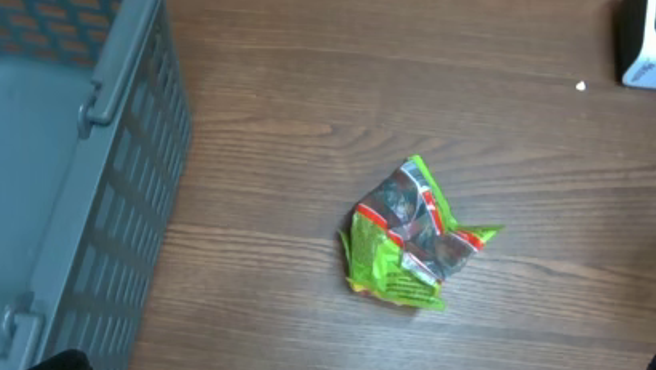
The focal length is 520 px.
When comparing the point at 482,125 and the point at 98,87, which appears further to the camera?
the point at 482,125

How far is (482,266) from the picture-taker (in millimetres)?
514

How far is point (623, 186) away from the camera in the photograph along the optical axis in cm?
54.3

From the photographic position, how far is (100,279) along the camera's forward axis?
327 millimetres

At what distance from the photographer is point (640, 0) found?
1.798 feet

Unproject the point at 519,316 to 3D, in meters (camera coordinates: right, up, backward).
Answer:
(0.189, -0.130, -0.499)

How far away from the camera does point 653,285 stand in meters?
0.511

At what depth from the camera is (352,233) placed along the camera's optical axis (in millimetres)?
486

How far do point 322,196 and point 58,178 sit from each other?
0.856ft

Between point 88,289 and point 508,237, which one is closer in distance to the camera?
point 88,289

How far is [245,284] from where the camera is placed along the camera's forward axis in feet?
1.658

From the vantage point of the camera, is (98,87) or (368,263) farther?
(368,263)

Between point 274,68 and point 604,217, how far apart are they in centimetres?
38.9

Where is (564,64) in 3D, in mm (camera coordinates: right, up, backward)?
(273, 139, -587)

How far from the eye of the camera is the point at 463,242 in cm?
49.8

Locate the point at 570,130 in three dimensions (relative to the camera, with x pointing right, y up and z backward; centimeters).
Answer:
(27.0, 6.0, -56.2)

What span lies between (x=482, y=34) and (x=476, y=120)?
0.111m

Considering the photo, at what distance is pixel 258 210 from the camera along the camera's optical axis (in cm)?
52.7

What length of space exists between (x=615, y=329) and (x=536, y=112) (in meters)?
0.242

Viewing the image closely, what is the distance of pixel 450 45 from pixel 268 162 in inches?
9.76

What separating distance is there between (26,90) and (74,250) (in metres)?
0.395

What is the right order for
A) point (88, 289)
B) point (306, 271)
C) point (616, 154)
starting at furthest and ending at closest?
point (616, 154) > point (306, 271) > point (88, 289)

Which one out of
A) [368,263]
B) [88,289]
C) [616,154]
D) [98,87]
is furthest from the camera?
[616,154]
